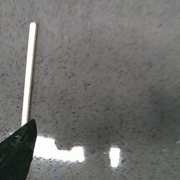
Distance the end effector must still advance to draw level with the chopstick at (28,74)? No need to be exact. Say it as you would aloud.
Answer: four inches
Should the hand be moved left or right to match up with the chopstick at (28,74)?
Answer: left
